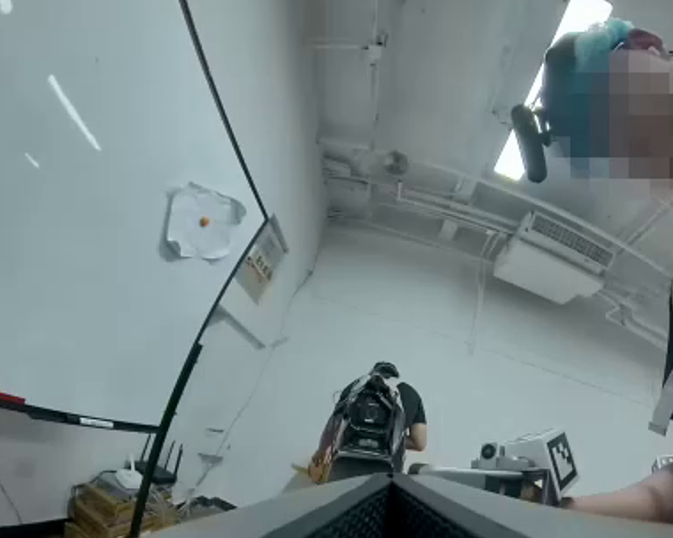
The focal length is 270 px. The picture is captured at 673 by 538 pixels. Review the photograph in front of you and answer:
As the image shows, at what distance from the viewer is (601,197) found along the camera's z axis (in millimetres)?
1598

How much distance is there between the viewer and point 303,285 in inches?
108.25

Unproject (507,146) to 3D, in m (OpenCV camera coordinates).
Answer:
(1.122, -0.919, 1.624)

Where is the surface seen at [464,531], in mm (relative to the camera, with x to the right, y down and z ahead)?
(31, 66, 41)

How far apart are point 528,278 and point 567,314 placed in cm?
75.8

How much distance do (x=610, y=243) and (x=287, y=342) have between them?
3.096 m

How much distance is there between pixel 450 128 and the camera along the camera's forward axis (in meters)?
1.904

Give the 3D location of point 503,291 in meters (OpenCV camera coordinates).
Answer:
(1.737, 0.164, 2.468)

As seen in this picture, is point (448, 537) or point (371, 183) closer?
point (448, 537)

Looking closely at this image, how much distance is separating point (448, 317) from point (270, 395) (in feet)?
5.960

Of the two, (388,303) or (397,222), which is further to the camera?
(397,222)

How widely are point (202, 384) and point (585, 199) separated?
3279 millimetres

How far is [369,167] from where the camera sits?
2422 millimetres

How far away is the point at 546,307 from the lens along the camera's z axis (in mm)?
2312

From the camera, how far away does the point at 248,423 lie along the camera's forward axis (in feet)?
6.707

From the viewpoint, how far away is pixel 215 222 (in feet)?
2.964

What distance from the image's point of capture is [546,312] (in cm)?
228.1

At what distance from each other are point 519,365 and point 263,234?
2.514 metres

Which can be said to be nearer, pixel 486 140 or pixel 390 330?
pixel 486 140

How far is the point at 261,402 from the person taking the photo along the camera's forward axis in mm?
2138

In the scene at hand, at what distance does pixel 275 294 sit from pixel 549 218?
2.427 m
